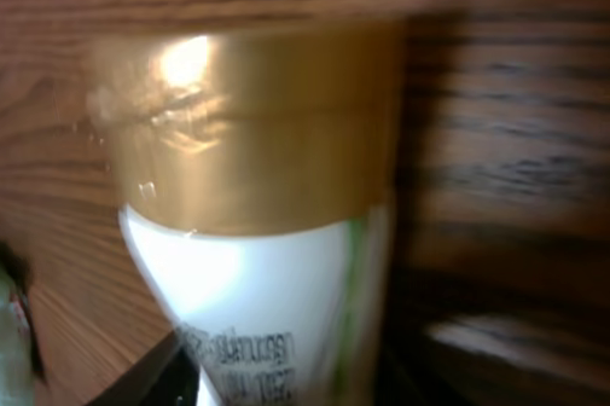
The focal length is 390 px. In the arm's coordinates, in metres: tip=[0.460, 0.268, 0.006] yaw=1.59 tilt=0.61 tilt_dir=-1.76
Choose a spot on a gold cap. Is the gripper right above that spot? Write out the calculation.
Gold cap: pixel (248, 128)
Where the gripper would land: (279, 344)
Offset right in the image ≈ 0.004 m
Offset up in the image ≈ 0.054 m
Image right, in the arm's axes = (cos(yaw), sin(yaw)) = (cos(1.59), sin(1.59)) = (-0.019, 1.000)
Image up, in the arm's axes = (-sin(yaw), cos(yaw)) = (-1.000, -0.019)
Move = offset right × image right + offset up × image up = 0.004 × (-0.019, 1.000) + 0.054 × (-1.000, -0.019) = (-0.054, 0.003) m
New position = tip + move = (0.460, 0.268) + (-0.054, 0.003) = (0.406, 0.271) m
Distance to move = √((-0.054)² + 0.003²) = 0.054 m
Lined up (within 0.02 m)? 0.054 ≥ 0.02, so no
